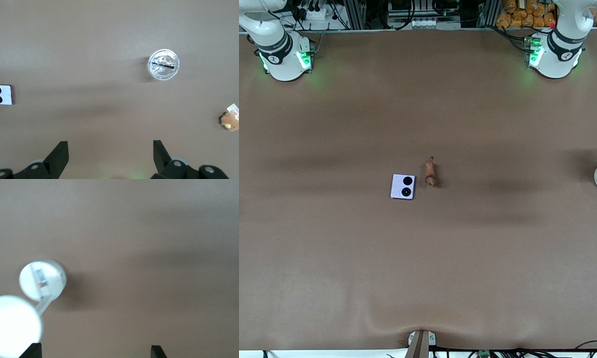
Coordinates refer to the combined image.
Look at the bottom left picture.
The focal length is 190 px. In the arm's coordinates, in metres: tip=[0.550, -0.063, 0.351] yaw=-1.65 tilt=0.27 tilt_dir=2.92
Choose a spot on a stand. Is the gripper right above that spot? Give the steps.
Stand: pixel (42, 279)
Going straight down, the gripper lands at: (109, 262)
Gap right in the image ≈ -0.179 m
Gap up in the image ≈ -0.039 m
Image right, in the arm's axes = (cos(yaw), sin(yaw)) = (cos(-1.65), sin(-1.65)) = (-0.079, -0.997)
Image up, in the arm's axes = (-sin(yaw), cos(yaw)) = (0.997, -0.079)
Move = gap right * image right + gap up * image up = -0.179 * (-0.079, -0.997) + (-0.039) * (0.997, -0.079) = (-0.025, 0.182) m
Goal = tip + move = (0.550, -0.063) + (-0.025, 0.182) = (0.525, 0.119) m
Length of the move = sqrt((-0.025)^2 + 0.182^2) = 0.184 m
Lined up (within 0.02 m)? 0.184 >= 0.02, so no
